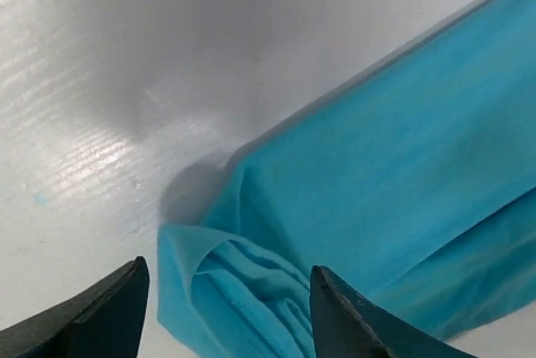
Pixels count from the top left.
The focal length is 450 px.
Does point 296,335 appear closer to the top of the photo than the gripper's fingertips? No
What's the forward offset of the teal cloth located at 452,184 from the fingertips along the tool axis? Approximately 7.4 cm
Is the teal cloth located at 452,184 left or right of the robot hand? Right
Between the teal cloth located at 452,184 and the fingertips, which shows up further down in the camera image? The fingertips
